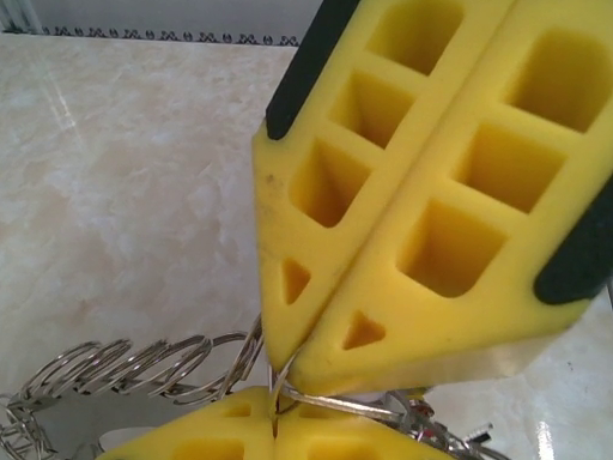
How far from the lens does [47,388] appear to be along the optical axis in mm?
108

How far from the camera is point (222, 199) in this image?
1.315 ft

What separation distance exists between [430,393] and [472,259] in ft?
0.813

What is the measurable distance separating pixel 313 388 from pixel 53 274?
0.347 metres

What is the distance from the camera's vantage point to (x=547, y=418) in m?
0.275

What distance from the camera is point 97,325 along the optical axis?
0.322 m

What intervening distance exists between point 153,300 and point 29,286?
10.2 centimetres

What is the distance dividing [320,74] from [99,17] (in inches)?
28.82

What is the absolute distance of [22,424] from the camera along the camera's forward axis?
120 mm

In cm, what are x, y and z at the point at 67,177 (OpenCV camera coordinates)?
(-22.4, -4.9, 42.6)

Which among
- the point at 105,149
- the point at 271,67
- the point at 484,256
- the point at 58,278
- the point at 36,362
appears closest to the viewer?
the point at 484,256

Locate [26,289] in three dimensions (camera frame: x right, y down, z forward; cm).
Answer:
(-21.4, 4.5, 34.3)

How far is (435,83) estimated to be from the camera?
6.3 cm

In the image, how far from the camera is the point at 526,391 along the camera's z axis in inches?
11.27

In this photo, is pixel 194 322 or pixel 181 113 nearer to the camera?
pixel 194 322

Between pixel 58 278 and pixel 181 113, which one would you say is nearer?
pixel 58 278

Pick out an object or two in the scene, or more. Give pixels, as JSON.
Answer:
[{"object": "keyring", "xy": [125, 369]}]

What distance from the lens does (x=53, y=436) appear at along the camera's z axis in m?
0.121
